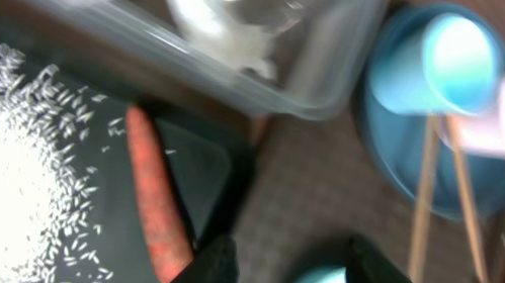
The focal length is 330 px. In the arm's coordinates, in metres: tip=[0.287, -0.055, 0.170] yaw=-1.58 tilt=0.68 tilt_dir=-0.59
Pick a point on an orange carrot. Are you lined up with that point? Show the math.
Orange carrot: at (164, 228)
Where the gripper would land if lowered straight down: (192, 195)
Error right in the image: about -0.022 m
Error up in the image: about -0.020 m
Image right, in the arm's axes = (cos(yaw), sin(yaw)) = (cos(-1.58), sin(-1.58)) = (-0.009, -1.000)
Image up, in the arm's axes = (-sin(yaw), cos(yaw)) = (1.000, -0.009)
Move = error right * image right + error up * image up = -0.022 * (-0.009, -1.000) + (-0.020) * (1.000, -0.009) = (-0.020, 0.022) m
Goal = tip + move = (0.287, -0.055) + (-0.020, 0.022) = (0.267, -0.033) m
Distance to move = sqrt((-0.020)^2 + 0.022^2) = 0.030 m
Lined up (within 0.02 m)? 0.030 >= 0.02, so no
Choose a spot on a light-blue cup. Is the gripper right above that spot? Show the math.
Light-blue cup: at (458, 58)
Where the gripper would land if lowered straight down: (192, 195)
Error right in the image: about 0.204 m
Error up in the image: about 0.118 m
Image right, in the arm's axes = (cos(yaw), sin(yaw)) = (cos(-1.58), sin(-1.58)) = (-0.009, -1.000)
Image up, in the arm's axes = (-sin(yaw), cos(yaw)) = (1.000, -0.009)
Move = error right * image right + error up * image up = 0.204 * (-0.009, -1.000) + 0.118 * (1.000, -0.009) = (0.116, -0.205) m
Goal = tip + move = (0.287, -0.055) + (0.116, -0.205) = (0.403, -0.260) m
Distance to move = sqrt(0.116^2 + (-0.205)^2) = 0.236 m
Lined up (within 0.02 m)? 0.236 >= 0.02, so no
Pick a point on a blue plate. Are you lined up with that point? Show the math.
Blue plate: at (391, 131)
Where the gripper would land if lowered straight down: (192, 195)
Error right in the image: about 0.189 m
Error up in the image: about 0.060 m
Image right, in the arm's axes = (cos(yaw), sin(yaw)) = (cos(-1.58), sin(-1.58)) = (-0.009, -1.000)
Image up, in the arm's axes = (-sin(yaw), cos(yaw)) = (1.000, -0.009)
Move = error right * image right + error up * image up = 0.189 * (-0.009, -1.000) + 0.060 * (1.000, -0.009) = (0.058, -0.190) m
Goal = tip + move = (0.287, -0.055) + (0.058, -0.190) = (0.345, -0.245) m
Distance to move = sqrt(0.058^2 + (-0.190)^2) = 0.199 m
Lined up (within 0.02 m)? 0.199 >= 0.02, so no
